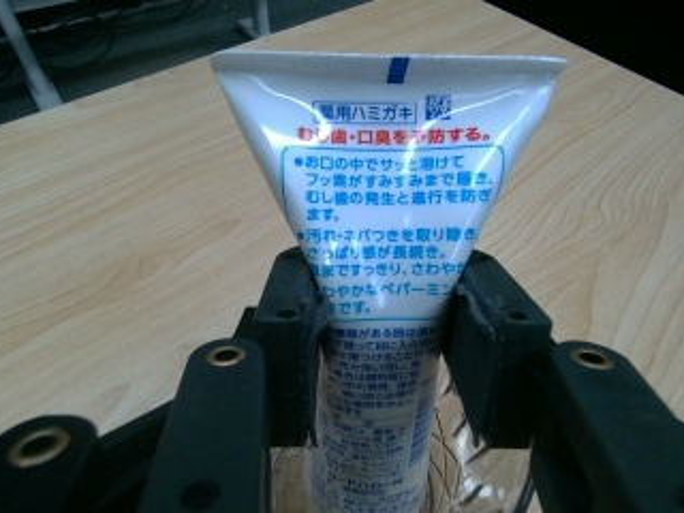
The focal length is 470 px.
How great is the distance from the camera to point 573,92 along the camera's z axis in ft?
1.232

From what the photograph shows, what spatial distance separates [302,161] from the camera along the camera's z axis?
84 mm

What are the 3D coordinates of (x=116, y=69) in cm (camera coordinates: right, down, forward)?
(-73.7, -61.1, 149.7)

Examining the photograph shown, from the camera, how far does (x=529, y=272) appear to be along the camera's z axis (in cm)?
26.0

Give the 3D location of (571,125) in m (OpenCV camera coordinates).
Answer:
(0.172, -0.098, 0.348)

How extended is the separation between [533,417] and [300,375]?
0.129 ft

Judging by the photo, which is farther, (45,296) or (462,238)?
(45,296)

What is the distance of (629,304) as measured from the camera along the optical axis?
249 millimetres

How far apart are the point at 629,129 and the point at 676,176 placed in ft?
0.173

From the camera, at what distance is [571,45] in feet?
1.390

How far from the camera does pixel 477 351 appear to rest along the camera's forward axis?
8.1cm

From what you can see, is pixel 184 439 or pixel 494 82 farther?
pixel 494 82

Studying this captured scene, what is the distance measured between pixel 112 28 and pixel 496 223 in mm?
1837

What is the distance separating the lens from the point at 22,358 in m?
0.216

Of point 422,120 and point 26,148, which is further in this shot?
point 26,148

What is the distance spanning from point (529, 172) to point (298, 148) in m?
0.268

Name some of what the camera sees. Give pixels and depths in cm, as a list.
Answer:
- white toothpaste tube (385, 204): 8.5 cm

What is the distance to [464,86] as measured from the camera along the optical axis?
0.081 meters
